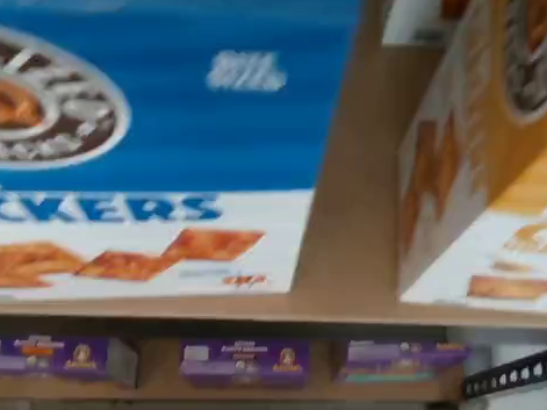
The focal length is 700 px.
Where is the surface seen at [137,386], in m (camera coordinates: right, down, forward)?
(-0.180, 0.241, 0.935)

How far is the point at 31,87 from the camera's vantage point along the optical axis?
0.137 m

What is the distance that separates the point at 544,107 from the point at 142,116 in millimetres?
85

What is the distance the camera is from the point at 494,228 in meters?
0.197

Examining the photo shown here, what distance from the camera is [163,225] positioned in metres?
0.210

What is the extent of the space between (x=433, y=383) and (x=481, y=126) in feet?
2.667

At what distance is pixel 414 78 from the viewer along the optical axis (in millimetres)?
344

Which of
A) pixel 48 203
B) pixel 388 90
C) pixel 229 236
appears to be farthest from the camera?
pixel 388 90

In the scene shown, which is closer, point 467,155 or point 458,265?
point 467,155

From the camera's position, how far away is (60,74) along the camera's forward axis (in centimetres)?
13.2

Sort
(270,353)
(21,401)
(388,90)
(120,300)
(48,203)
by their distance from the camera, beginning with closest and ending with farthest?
(48,203) < (120,300) < (388,90) < (270,353) < (21,401)

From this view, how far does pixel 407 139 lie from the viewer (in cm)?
31.1

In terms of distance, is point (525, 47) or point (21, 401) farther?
point (21, 401)

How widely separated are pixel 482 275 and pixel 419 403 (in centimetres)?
80.0

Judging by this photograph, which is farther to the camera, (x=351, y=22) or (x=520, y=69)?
(x=520, y=69)

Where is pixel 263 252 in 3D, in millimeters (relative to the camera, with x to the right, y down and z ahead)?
(-4, 17, 244)

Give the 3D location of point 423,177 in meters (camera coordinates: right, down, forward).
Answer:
(0.058, -0.011, 0.269)

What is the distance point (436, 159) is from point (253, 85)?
0.133m

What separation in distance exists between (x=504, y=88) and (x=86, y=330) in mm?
244

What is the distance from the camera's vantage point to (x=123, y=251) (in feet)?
0.768

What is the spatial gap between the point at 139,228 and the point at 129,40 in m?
0.099

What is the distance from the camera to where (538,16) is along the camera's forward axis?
0.518 ft

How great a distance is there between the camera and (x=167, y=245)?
230 mm
